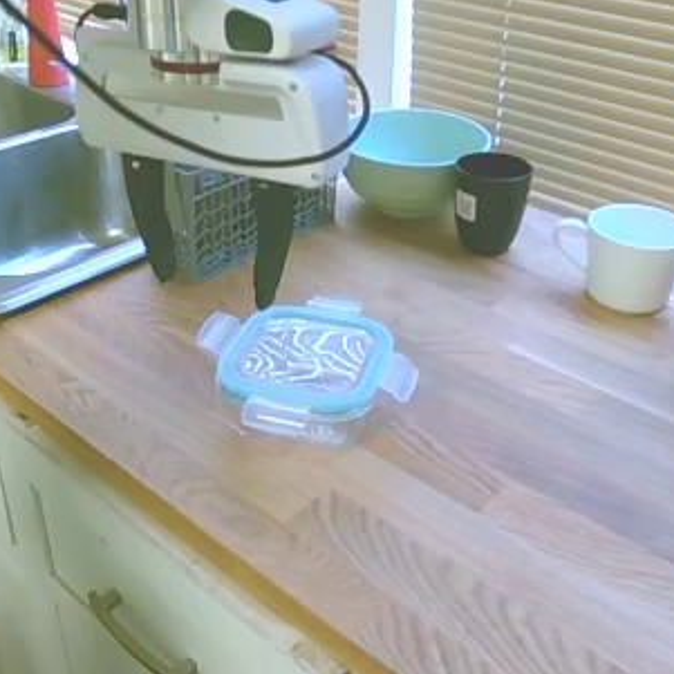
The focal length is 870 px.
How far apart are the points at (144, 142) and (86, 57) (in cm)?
6.8
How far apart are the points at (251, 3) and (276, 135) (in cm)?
7.7
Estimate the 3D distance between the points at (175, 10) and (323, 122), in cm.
10.5
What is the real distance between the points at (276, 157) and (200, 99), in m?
0.06
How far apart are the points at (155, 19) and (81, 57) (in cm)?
9.8
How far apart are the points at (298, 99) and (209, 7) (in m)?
0.07
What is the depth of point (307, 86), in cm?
49.5
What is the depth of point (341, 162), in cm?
53.0
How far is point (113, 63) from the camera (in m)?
0.57
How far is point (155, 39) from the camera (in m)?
0.51
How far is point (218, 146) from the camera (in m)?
0.55
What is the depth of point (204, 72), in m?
0.53
